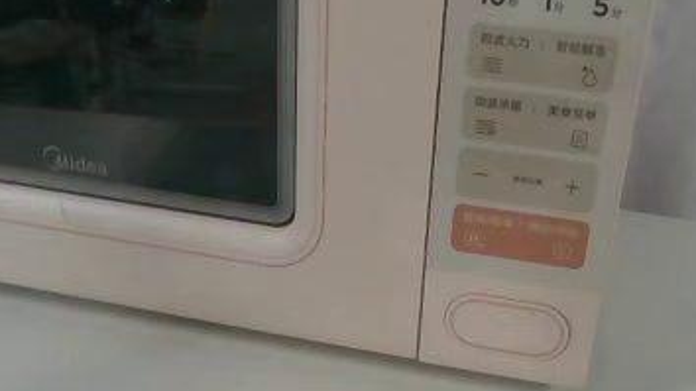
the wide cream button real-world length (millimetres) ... 58
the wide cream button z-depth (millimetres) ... 357
